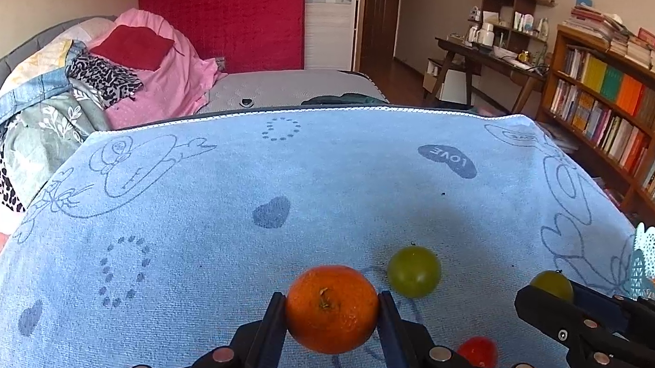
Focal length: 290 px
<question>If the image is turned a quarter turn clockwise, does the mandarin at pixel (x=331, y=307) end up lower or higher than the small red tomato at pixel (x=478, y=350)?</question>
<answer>Higher.</answer>
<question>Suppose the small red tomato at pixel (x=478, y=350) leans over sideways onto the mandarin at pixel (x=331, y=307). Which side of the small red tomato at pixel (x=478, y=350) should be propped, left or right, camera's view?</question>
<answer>Left.</answer>
